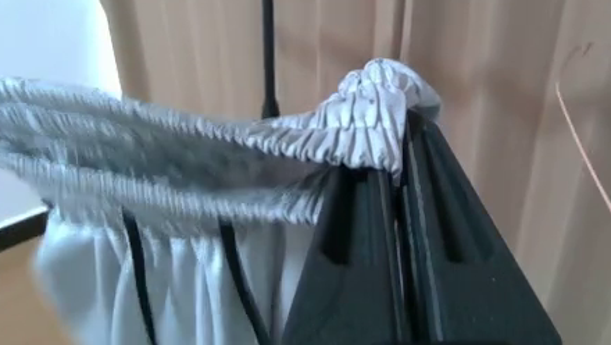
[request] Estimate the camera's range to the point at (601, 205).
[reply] 0.640 m
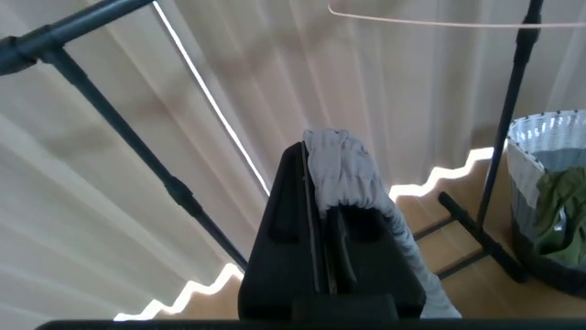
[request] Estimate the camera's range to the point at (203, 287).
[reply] 1.174 m
